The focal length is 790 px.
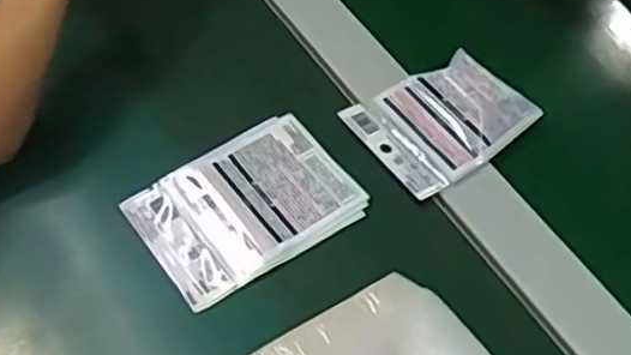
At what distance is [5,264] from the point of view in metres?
0.67

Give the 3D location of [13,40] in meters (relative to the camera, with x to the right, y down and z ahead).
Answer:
(-0.209, -0.095, 0.543)

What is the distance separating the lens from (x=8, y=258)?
0.67 metres

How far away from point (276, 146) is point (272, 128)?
0.054 ft

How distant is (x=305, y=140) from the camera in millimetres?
610

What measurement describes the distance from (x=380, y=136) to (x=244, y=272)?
153mm

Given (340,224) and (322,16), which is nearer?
(340,224)

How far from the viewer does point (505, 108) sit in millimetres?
609

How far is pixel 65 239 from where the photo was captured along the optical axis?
672 mm

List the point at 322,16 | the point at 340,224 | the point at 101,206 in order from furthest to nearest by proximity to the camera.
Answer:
the point at 322,16 > the point at 101,206 > the point at 340,224

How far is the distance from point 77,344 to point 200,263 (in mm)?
230

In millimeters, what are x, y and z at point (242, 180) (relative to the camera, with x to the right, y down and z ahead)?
(-53, 2, 579)

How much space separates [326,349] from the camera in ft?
1.66

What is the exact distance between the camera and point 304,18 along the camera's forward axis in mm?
1113

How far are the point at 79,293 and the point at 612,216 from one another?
497 millimetres

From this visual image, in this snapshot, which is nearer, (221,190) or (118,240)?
(221,190)

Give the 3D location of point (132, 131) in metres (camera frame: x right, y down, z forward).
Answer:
(-0.157, -0.040, 0.673)

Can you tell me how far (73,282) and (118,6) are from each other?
250 millimetres

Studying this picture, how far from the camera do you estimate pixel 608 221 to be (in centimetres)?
75.4

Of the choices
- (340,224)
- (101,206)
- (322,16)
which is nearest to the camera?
(340,224)

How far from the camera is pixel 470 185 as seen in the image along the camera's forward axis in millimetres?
580

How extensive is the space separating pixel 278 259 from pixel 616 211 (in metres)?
0.37

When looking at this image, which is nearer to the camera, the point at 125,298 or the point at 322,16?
the point at 125,298
